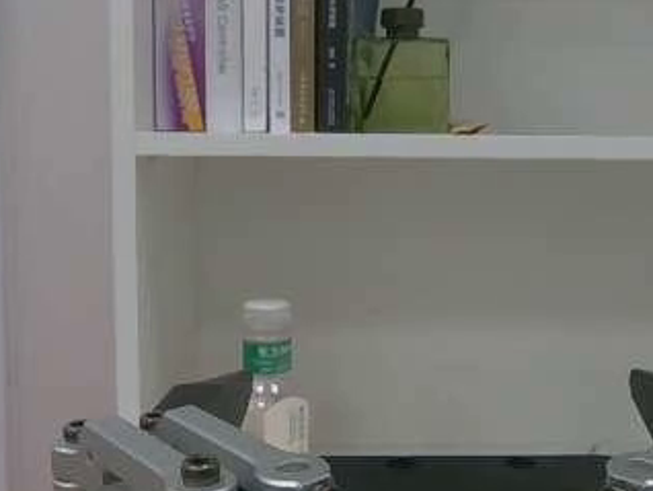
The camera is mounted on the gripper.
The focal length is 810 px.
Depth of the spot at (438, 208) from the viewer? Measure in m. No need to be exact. 0.87 m
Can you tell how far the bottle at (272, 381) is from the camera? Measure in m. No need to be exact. 0.68 m
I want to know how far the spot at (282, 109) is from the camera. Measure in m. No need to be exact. 0.68 m
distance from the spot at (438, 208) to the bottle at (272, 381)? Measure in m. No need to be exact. 0.30 m
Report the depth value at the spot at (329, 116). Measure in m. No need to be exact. 0.68 m
